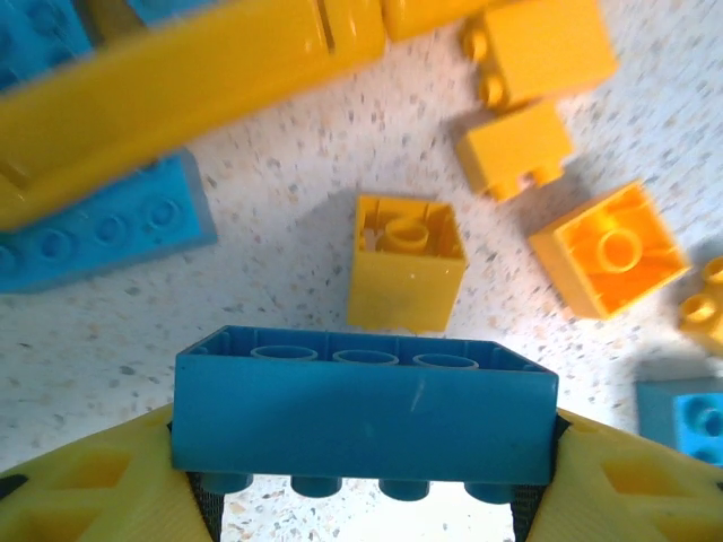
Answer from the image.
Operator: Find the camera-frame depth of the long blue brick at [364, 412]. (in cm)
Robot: Looks like 7.1 centimetres.
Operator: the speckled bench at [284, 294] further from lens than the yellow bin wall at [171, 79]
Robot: Yes
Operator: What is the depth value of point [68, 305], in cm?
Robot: Close to 14.5 centimetres.
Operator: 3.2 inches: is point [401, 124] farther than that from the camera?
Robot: Yes
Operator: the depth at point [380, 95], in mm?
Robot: I'd estimate 154 millimetres.
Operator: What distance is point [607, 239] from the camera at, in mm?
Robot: Around 135 millimetres.
